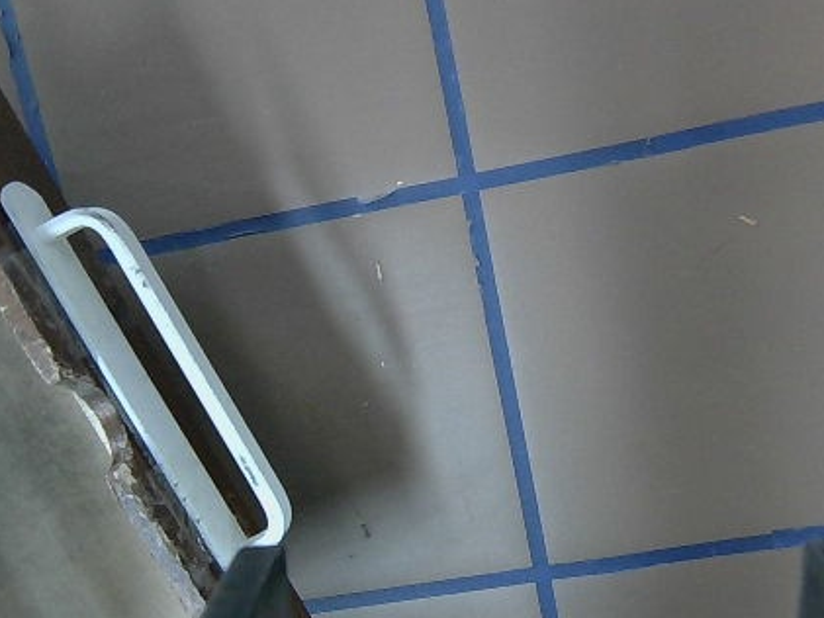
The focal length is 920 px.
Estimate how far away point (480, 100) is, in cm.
49.2
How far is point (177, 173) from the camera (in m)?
0.515
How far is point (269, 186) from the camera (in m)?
0.512
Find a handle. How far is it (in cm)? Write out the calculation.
Position in the image: (42, 229)
Edges: (108, 384), (191, 335)
Size in the image = sqrt((191 - 108)^2 + (384 - 335)^2) = 96 px
Physical size: about 3.8 cm
Distance = focal length * physical size / size in the image = 920 * 3.8 / 96 = 36.4 cm
